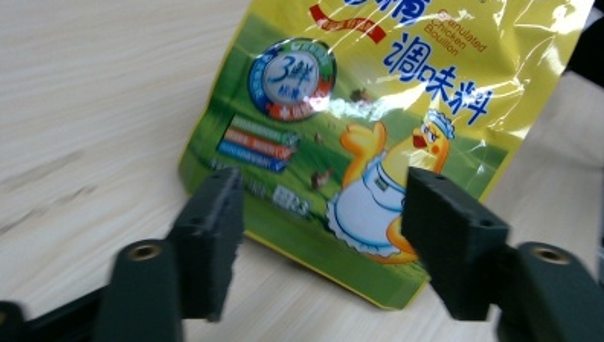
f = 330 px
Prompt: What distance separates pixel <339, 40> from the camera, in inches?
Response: 6.4 in.

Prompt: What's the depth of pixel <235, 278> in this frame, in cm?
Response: 16.9 cm.

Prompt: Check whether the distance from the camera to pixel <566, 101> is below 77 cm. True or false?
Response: True.

